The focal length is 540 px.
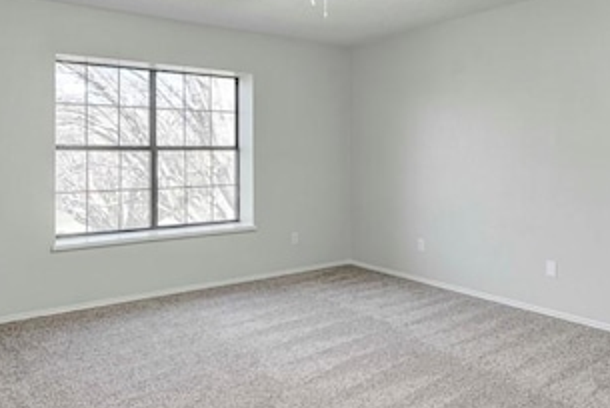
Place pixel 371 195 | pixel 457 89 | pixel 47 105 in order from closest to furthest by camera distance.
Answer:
pixel 47 105 → pixel 457 89 → pixel 371 195

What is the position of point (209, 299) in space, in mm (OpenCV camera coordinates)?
(-798, 756, 4410)

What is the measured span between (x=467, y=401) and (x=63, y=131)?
3403 millimetres

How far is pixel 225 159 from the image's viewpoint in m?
5.09

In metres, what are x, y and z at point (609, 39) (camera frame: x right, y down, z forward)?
(2.02, -1.12, 3.65)

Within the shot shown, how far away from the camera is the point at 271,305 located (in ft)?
14.0

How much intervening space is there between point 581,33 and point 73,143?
3876mm

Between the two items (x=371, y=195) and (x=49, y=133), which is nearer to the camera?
(x=49, y=133)

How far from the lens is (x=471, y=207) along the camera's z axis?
15.2ft

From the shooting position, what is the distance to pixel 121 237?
4.34 meters

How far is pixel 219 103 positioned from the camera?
502 centimetres

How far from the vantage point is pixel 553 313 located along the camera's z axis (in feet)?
13.6

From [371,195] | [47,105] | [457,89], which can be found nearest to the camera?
[47,105]

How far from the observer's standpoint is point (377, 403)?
2.71 m

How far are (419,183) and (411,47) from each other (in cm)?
127

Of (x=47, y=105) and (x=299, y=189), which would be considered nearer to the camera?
(x=47, y=105)

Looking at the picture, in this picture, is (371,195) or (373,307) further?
(371,195)

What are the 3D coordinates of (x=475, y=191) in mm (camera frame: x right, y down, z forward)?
(1399, -130, 4578)

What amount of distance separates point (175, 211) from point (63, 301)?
1229 millimetres

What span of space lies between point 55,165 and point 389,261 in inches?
126

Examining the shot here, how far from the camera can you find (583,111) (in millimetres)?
3834

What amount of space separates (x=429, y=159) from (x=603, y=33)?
5.60 ft

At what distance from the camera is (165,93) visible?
183 inches
